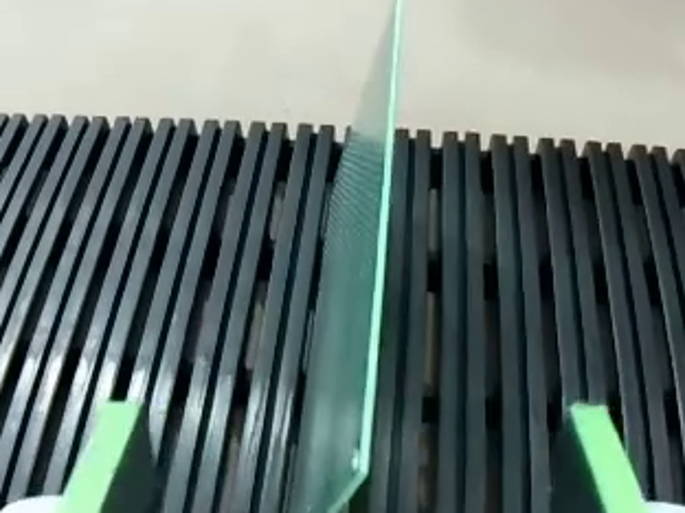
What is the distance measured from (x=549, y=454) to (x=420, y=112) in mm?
144

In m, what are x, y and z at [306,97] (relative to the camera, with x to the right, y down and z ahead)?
(-0.014, -0.060, 0.294)

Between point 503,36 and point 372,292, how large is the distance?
0.213 metres

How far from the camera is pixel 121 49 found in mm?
316

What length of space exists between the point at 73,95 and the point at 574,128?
197mm

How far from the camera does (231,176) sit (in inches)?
9.90

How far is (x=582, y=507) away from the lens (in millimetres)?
117

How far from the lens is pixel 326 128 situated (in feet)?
0.838

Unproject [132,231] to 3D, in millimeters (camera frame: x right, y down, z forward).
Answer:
(-64, -7, 234)

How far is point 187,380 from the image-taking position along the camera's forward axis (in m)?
0.210

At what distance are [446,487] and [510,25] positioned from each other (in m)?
0.209

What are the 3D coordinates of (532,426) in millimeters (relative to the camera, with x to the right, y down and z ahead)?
(48, 44, 194)

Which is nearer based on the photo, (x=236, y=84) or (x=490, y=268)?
(x=490, y=268)

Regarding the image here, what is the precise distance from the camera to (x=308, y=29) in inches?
12.58

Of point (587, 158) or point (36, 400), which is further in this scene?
point (587, 158)

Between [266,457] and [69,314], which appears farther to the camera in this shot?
[69,314]

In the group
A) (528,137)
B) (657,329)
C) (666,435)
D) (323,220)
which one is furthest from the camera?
(528,137)

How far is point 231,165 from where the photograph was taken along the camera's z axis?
251mm

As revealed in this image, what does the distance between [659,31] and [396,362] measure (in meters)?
0.207

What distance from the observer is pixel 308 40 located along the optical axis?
31.4cm

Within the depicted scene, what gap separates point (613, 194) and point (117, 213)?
0.157m

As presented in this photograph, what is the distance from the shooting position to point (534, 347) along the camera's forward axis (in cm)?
20.7

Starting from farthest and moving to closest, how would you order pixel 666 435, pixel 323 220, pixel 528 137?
pixel 528 137
pixel 323 220
pixel 666 435
